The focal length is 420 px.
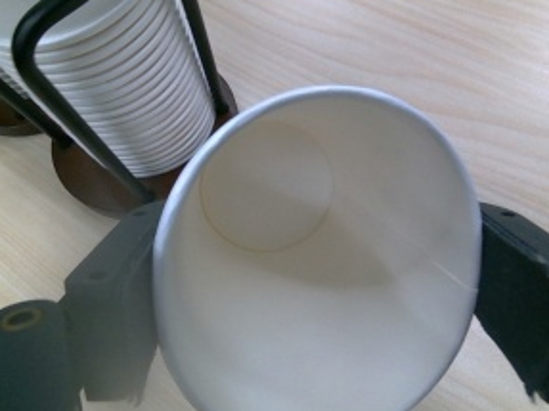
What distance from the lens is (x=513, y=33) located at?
0.807ft

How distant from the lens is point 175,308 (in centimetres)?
8.3

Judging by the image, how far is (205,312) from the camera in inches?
3.77

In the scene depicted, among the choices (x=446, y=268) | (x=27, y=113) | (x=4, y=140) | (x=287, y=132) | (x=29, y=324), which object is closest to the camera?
(x=29, y=324)

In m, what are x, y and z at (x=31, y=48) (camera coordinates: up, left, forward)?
(0.043, 0.067, 0.114)

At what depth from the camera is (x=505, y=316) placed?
0.081 metres

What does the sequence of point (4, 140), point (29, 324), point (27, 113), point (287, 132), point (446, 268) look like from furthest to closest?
point (4, 140), point (27, 113), point (287, 132), point (446, 268), point (29, 324)

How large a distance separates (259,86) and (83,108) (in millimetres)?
113

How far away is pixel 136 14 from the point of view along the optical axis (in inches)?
5.56

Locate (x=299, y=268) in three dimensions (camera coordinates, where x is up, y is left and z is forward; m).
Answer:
(-0.020, -0.008, 0.133)

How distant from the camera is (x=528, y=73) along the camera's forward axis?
23.5 cm

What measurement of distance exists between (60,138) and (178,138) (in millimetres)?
74

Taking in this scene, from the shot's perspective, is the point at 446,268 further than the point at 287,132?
No

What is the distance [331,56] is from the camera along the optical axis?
252 mm

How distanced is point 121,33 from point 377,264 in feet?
0.373

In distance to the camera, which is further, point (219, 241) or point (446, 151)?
point (219, 241)

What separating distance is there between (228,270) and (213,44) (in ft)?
0.614

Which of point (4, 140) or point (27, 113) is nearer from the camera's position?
point (27, 113)

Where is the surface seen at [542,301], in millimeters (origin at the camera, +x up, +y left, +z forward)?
(-17, -46, 71)

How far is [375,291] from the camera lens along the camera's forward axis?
0.110 meters

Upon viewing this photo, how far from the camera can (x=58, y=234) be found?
226 mm

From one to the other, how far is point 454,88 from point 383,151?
170mm

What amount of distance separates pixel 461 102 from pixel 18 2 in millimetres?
213
